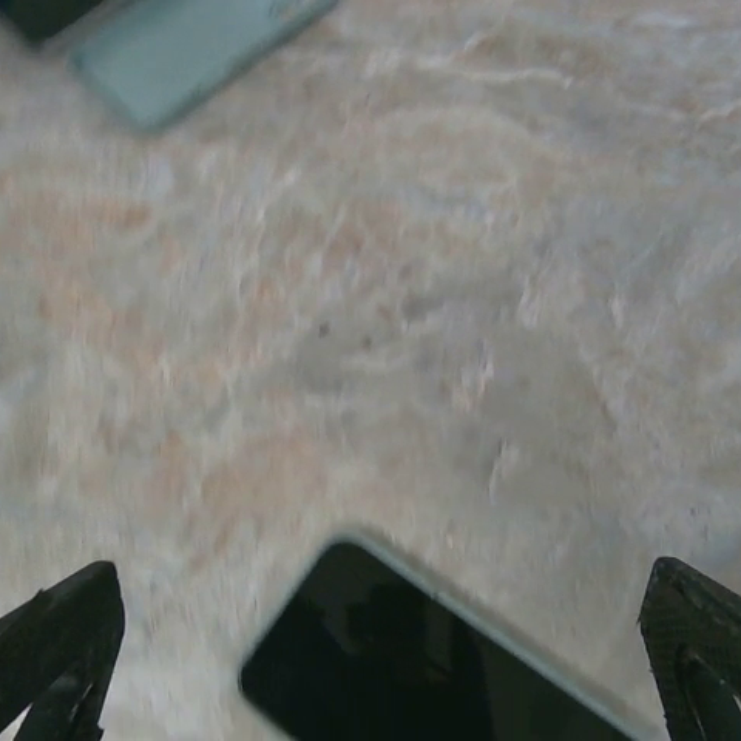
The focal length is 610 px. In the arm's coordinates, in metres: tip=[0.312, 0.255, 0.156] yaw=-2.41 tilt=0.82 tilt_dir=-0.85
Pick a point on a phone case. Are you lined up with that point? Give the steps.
Phone case: at (165, 54)
Spot straight below the gripper: (382, 600)
Gap right in the image ≈ -0.119 m
Gap up in the image ≈ 0.286 m
Image right, in the arm's axes = (cos(yaw), sin(yaw)) = (cos(-2.41), sin(-2.41)) = (-0.744, -0.668)
Image up, in the arm's axes = (-sin(yaw), cos(yaw)) = (0.668, -0.744)
Move = gap right × image right + gap up × image up = -0.119 × (-0.744, -0.668) + 0.286 × (0.668, -0.744) = (0.280, -0.133) m
Goal = tip + move = (0.312, 0.255) + (0.280, -0.133) = (0.592, 0.122) m
Length of the move = √(0.280² + (-0.133)²) = 0.310 m
Lined up (within 0.02 m)? 0.310 ≥ 0.02, so no
